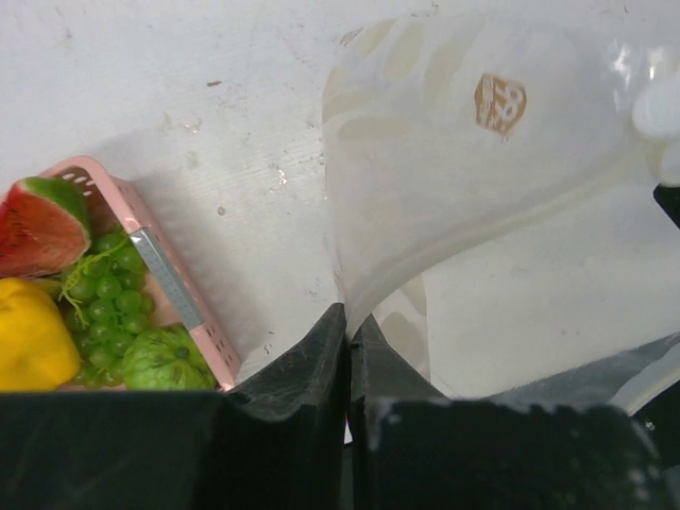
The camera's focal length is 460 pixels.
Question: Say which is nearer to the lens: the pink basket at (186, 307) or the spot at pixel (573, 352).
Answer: The pink basket at (186, 307)

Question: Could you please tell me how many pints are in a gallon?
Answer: 8 pints

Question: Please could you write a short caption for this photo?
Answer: Gripper holding translucent plastic beside a fruit basket

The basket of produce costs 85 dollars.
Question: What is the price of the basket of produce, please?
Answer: 85 dollars

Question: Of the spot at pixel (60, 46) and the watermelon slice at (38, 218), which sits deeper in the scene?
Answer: The spot at pixel (60, 46)

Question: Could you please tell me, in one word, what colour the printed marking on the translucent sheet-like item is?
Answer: Brown

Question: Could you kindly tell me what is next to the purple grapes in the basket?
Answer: The grapes are green, not purple.

